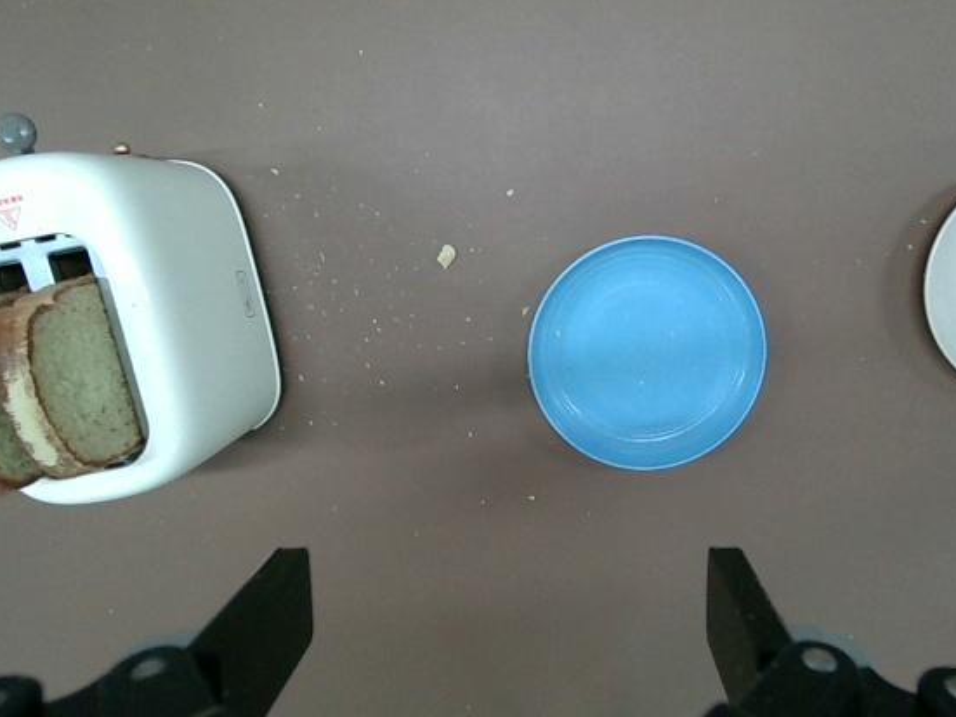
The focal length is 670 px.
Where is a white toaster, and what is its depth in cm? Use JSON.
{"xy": [153, 223], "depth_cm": 42.7}
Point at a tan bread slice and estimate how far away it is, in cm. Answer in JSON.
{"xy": [56, 360], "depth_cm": 36.9}
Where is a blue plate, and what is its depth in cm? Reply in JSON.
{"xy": [646, 339], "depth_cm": 57.4}
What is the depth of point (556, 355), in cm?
57.2
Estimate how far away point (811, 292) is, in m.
0.58
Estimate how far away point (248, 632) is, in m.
0.12
